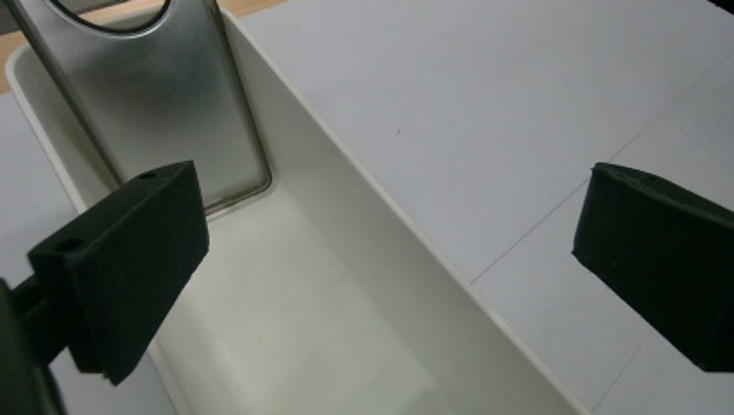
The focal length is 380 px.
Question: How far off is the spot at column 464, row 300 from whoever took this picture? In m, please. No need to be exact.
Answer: 0.14 m

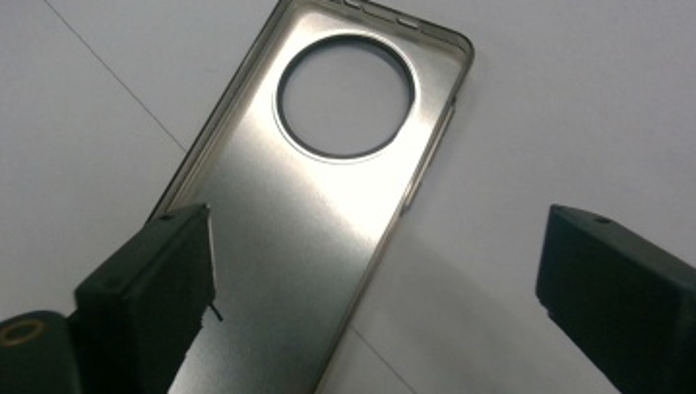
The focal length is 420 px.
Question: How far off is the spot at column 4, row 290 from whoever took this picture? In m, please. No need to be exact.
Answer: 0.15 m

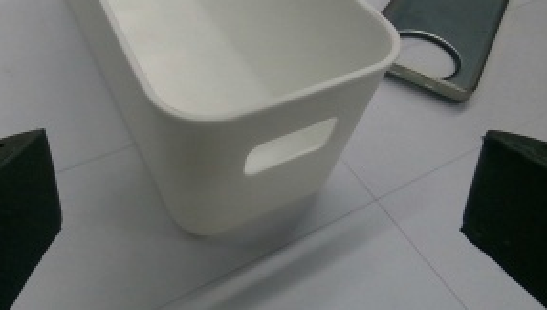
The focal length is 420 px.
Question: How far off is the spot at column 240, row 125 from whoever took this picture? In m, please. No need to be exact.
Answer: 0.13 m

